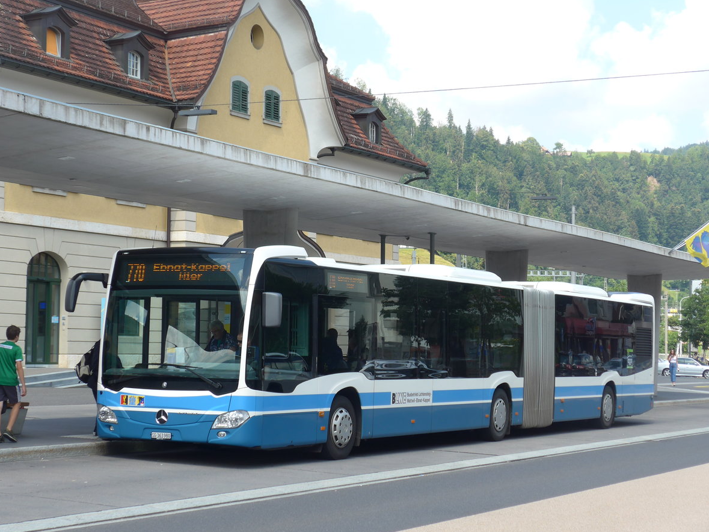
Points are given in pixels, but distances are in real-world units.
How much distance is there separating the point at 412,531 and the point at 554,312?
13199mm

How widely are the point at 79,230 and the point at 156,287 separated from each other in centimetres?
2164

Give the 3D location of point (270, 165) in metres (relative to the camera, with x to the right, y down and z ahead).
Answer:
(-1.45, -1.75, 17.64)

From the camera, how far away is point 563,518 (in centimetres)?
893

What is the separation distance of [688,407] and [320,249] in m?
13.2

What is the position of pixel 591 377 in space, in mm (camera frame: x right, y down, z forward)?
(5078, 2378, 21760)

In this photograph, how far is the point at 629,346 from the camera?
23571mm

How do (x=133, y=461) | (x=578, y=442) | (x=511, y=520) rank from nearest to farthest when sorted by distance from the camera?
(x=511, y=520)
(x=133, y=461)
(x=578, y=442)

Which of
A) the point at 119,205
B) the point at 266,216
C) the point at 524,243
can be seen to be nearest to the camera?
the point at 266,216

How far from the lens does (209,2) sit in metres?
37.4

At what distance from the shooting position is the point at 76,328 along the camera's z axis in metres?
34.0

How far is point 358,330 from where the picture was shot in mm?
14531

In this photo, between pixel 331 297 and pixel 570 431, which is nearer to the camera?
pixel 331 297

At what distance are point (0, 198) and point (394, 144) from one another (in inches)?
792

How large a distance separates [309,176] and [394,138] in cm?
2987

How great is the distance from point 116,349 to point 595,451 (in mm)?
7938

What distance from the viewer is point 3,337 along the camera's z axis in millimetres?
30868

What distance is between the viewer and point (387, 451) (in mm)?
16045

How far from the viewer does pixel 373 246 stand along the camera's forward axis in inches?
1838

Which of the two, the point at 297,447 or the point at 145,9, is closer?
the point at 297,447

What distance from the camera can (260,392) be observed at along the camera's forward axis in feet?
41.3

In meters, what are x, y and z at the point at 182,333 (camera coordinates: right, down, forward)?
(-2.17, 0.85, 12.82)
